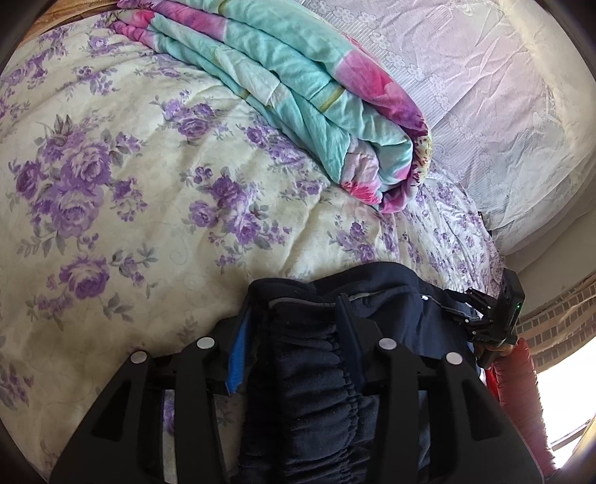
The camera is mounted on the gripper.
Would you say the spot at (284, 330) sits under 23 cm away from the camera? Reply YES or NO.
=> YES
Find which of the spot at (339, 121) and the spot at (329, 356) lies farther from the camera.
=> Looks like the spot at (339, 121).
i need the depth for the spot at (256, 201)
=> I'd say 13.6 cm.
